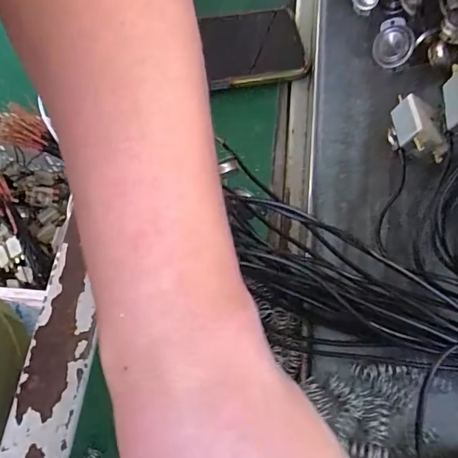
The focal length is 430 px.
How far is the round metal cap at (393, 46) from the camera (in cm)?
31.6
